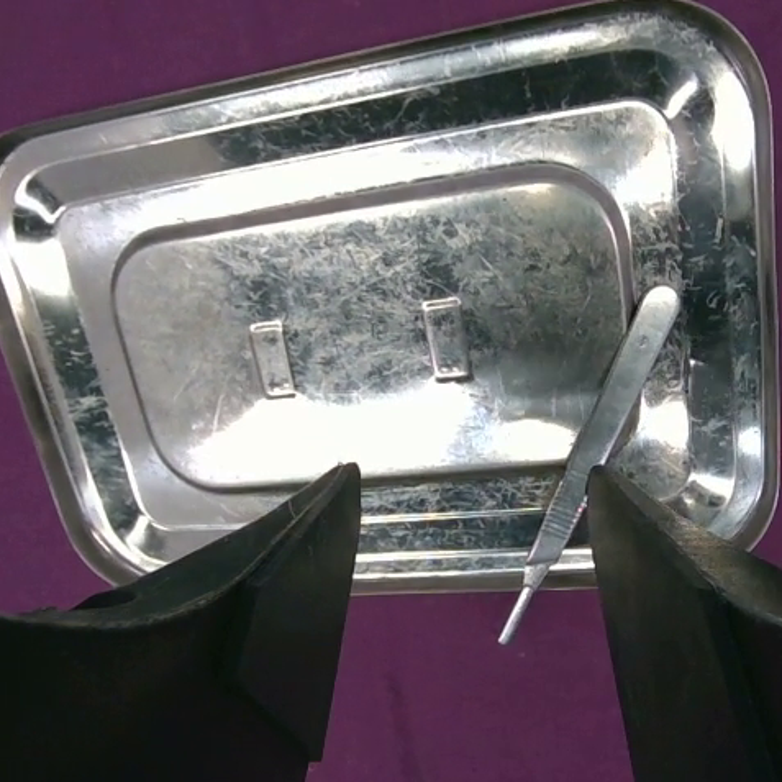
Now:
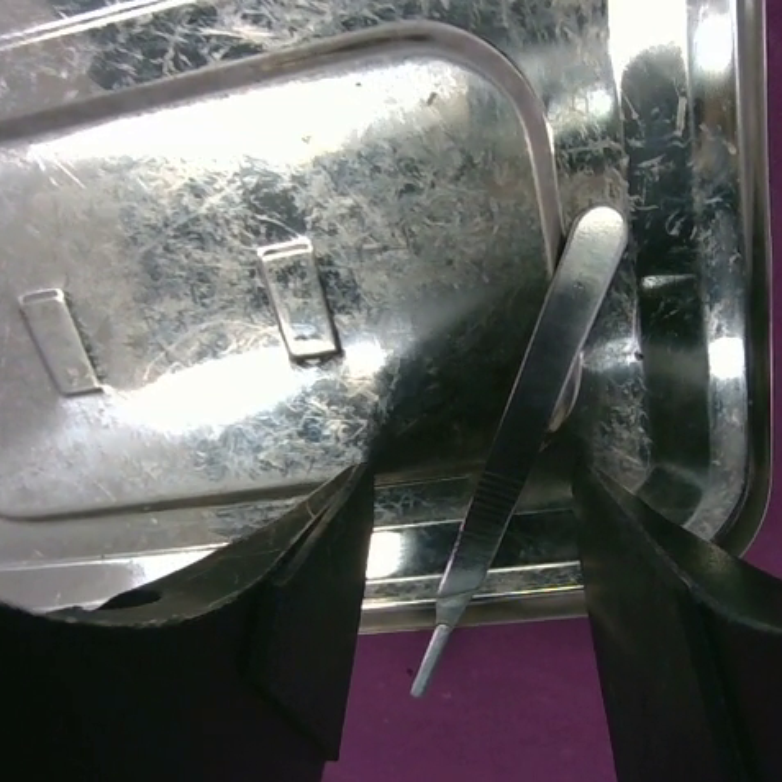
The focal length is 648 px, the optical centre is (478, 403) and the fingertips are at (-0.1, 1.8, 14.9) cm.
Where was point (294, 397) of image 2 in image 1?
[434, 407]
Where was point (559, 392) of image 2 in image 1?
[627, 414]
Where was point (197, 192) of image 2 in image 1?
[387, 262]
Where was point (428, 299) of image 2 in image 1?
[538, 342]
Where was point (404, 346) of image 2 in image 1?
[517, 375]
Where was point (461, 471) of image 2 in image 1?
[551, 469]
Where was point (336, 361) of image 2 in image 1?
[468, 383]
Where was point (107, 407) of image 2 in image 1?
[297, 407]
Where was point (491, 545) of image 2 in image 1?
[567, 529]
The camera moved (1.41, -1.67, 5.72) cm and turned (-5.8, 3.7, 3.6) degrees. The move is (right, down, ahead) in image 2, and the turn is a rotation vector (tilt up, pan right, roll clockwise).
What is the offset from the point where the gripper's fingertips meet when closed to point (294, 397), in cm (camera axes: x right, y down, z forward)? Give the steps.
Same point in image 1: (434, 407)
Lens distortion: small
With the camera's turn undone = (434, 407) rotated by (5.8, -3.7, -3.6) degrees = (390, 345)
Disparity in x = 390 - 294 = 96 px
Pixels from centre = 390 - 478 = -88 px
Depth = (focal length × move right - pixels from centre × move ahead) / disparity = (648 × 1.41 - (-88) × 5.72) / 96 = (913.68 - (-503.36)) / 96 = 1417.04 / 96 = 14.8 cm
Right of the camera = (x - centre x) × depth / focal length = (294 - 478) × 14.8 / 648 = -4.2 cm
Down from the camera = (y - centre y) × depth / focal length = (397 - 403) × 14.8 / 648 = -0.1 cm
From the fingertips = (right, down, depth) - fingertips = (-4.2, -0.1, 14.8) - (-0.1, 1.8, 14.9) = (-4.1, -1.9, -0.1) cm
Between the fingers? maybe
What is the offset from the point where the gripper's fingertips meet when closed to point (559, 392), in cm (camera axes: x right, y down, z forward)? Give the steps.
Same point in image 1: (627, 414)
Lens distortion: small
With the camera's turn undone = (627, 414) rotated by (5.8, -3.7, -3.6) degrees = (582, 341)
Disparity in y = 341 - 392 = -51 px
Pixels from centre = 341 - 403 = -62 px
Depth = (focal length × move down - pixels from centre × move ahead) / disparity = (648 × (-1.67) - (-62) × 5.72) / (-51) = (-1082.16 - (-354.64)) / (-51) = -727.52 / (-51) = 14.3 cm
Right of the camera = (x - centre x) × depth / focal length = (559 - 478) × 14.3 / 648 = 1.8 cm
Down from the camera = (y - centre y) × depth / focal length = (392 - 403) × 14.3 / 648 = -0.2 cm
From the fingertips = (right, down, depth) - fingertips = (1.8, -0.2, 14.3) - (-0.1, 1.8, 14.9) = (1.9, -2.0, -0.6) cm
Between the fingers? no
